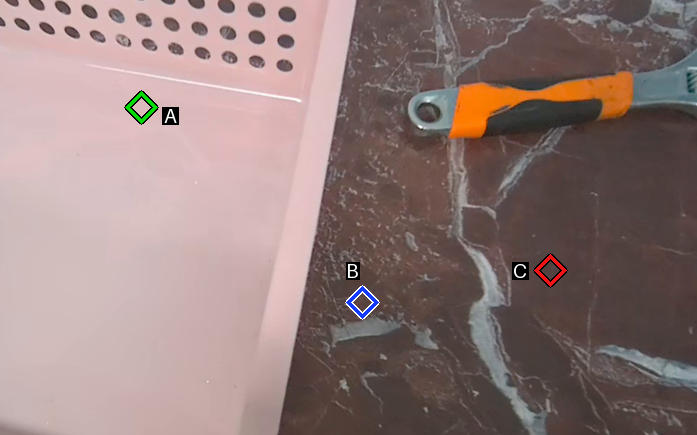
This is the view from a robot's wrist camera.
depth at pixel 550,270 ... 285 mm.
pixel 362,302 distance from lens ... 263 mm.
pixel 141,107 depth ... 290 mm.
